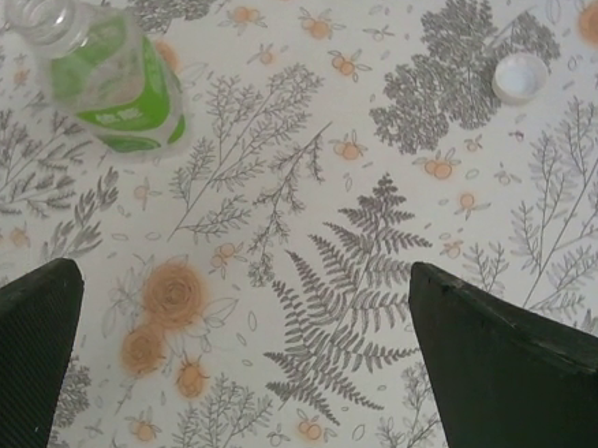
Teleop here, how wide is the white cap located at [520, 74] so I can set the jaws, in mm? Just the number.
34
